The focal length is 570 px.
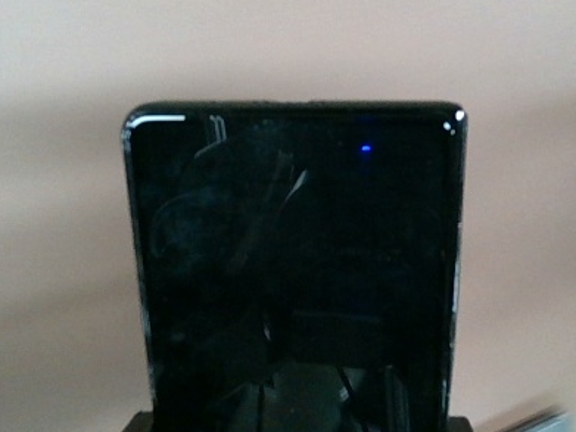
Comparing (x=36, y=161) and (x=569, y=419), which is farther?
(x=569, y=419)

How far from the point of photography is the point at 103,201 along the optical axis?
0.268 metres

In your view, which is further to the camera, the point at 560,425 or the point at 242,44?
the point at 560,425

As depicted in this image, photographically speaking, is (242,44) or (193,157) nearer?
(193,157)

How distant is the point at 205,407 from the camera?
0.451 ft

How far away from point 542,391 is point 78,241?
339 millimetres

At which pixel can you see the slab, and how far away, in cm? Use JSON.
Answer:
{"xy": [296, 258], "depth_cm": 12.4}

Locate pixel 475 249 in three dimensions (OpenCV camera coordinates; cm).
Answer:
(11.7, 2.1, 34.9)

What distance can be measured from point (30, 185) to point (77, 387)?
0.102 metres

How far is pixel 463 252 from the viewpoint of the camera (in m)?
0.346

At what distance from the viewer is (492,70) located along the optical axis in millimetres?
317

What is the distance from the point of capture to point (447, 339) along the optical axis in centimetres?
12.3

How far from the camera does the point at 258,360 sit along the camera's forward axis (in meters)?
0.131

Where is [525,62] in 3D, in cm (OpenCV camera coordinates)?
(13.9, -9.0, 32.3)

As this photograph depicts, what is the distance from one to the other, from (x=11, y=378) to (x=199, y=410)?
0.176m

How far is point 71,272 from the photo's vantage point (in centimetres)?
27.1

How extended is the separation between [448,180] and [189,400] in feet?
0.261

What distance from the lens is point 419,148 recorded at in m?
0.113
